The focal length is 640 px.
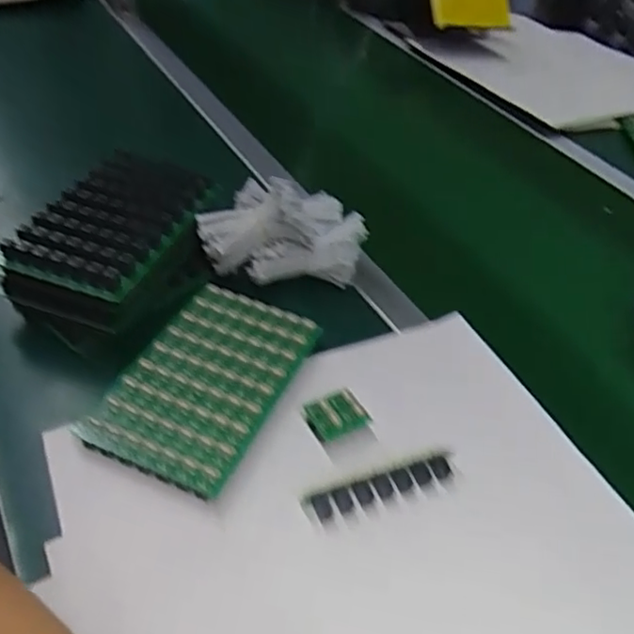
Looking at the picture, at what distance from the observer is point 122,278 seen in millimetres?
515

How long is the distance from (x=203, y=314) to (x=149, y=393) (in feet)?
0.321

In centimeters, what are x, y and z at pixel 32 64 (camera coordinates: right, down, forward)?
(-61.2, -54.3, 138.6)

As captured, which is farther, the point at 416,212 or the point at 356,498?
the point at 416,212

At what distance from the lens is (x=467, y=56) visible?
47.03 inches

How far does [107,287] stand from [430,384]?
277 millimetres

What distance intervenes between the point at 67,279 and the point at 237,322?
0.142m

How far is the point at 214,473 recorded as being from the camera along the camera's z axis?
448mm

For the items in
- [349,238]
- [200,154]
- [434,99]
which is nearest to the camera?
[349,238]

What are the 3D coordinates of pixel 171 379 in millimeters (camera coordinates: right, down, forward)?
(-114, 49, 508)

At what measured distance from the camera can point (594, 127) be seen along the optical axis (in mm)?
999

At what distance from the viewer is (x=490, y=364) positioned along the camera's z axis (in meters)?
0.557

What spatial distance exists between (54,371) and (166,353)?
112mm

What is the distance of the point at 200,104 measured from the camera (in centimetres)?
89.4

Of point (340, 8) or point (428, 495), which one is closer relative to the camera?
point (428, 495)

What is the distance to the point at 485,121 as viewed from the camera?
1.077 m

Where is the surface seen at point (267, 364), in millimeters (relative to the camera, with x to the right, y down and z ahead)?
(-40, 39, 526)

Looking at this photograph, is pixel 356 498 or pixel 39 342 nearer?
pixel 356 498

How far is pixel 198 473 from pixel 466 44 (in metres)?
0.993

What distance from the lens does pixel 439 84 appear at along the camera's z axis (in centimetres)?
113.3

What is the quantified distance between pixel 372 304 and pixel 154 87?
0.577 metres

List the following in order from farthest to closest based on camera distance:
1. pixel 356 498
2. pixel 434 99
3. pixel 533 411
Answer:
pixel 434 99 > pixel 533 411 > pixel 356 498

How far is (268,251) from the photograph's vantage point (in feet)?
1.956
